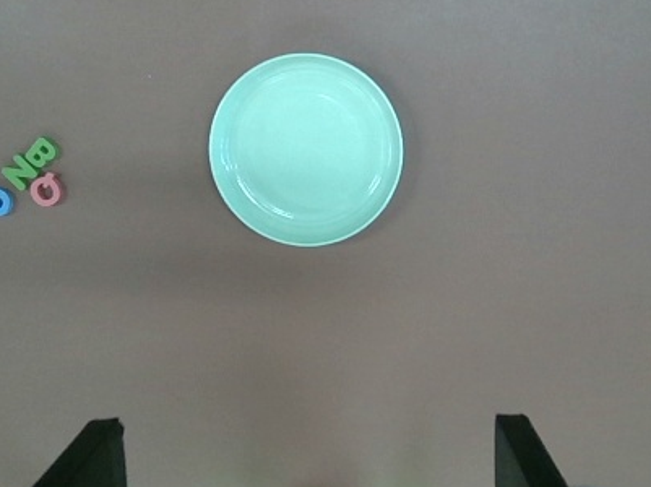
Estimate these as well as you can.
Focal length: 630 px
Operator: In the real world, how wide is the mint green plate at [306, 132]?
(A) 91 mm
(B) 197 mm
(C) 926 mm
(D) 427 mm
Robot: (B)
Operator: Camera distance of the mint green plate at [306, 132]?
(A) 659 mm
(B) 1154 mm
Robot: (A)
